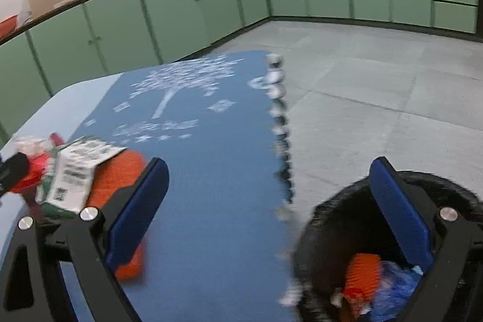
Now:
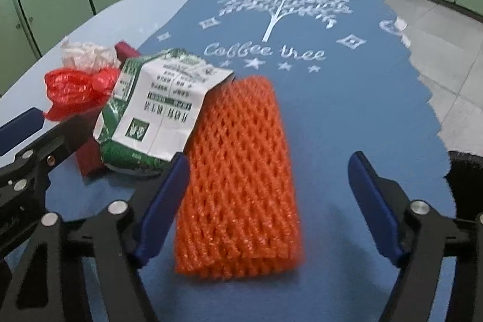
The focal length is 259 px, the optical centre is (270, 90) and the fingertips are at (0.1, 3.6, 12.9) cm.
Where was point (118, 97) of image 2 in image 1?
[48, 174]
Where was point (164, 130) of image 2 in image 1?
[73, 193]
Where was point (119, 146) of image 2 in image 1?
[51, 206]
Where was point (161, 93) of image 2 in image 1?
[71, 170]
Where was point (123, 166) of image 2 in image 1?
[54, 218]
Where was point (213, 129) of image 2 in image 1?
[100, 190]
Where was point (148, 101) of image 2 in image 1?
[64, 176]
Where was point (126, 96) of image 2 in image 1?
[53, 173]
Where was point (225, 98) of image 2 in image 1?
[113, 169]
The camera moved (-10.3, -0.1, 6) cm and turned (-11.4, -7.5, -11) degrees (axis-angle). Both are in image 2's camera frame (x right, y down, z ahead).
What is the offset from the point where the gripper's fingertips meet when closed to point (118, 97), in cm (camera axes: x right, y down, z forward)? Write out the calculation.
In image 1: (48, 174)
Lens distortion: too large to triangulate
Estimated depth ≈ 15.7 cm
Right of the camera ≈ -10.6 cm
Down from the camera ≈ 0.5 cm
Offset = (right, down, depth) - fingertips = (-10.6, 0.5, 15.7) - (0.1, 3.6, 12.9) = (-10.7, -3.1, 2.8) cm
If I closed now, would that point be between the fingertips? no
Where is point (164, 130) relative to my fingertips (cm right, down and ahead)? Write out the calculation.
In image 1: (73, 193)
Lens distortion: too large to triangulate
Estimated depth ≈ 14.8 cm
Right of the camera ≈ -6.5 cm
Down from the camera ≈ 2.4 cm
Offset = (right, down, depth) - fingertips = (-6.5, 2.4, 14.8) - (0.1, 3.6, 12.9) = (-6.6, -1.2, 1.9) cm
If I closed now, would that point be between the fingertips? no
